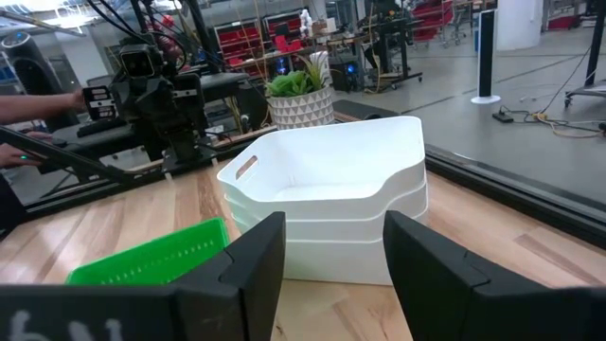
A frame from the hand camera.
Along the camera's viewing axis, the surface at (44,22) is 2.8 metres out.
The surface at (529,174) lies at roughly 1.7 metres from the camera.
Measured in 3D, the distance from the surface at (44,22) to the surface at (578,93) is 4.6 metres.
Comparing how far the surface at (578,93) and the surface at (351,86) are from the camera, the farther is the surface at (351,86).
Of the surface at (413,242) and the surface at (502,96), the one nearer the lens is the surface at (413,242).
